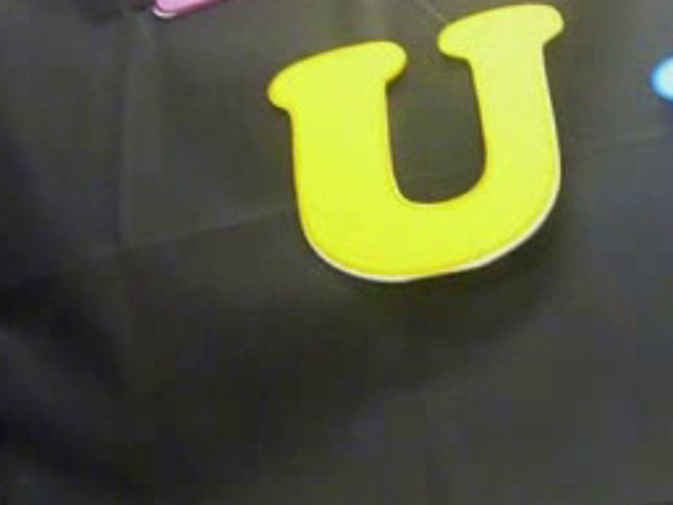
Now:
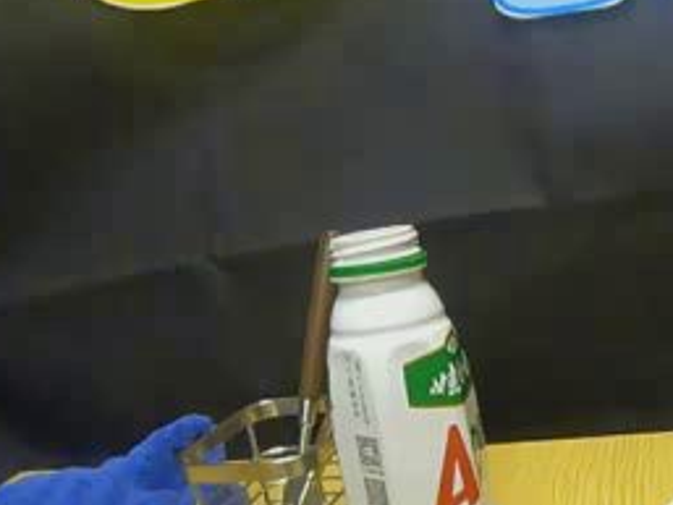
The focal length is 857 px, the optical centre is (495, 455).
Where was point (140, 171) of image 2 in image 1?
[373, 432]
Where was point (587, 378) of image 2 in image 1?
out of view
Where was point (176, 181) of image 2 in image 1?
[409, 446]
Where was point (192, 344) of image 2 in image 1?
out of view
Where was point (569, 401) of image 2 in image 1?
out of view
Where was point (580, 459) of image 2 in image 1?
out of view
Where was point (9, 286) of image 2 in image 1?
out of view
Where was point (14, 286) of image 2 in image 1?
out of view
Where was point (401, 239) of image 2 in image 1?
out of view
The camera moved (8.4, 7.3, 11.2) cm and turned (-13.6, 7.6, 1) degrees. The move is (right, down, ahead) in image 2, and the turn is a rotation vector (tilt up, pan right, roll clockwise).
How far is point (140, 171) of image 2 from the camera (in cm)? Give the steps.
In image 1: (373, 432)
Lens distortion: too large to triangulate
Depth by eye ≈ 68.0 cm
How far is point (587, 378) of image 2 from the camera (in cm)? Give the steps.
In image 1: out of view, so can't triangulate
Depth by eye ≈ 69.6 cm
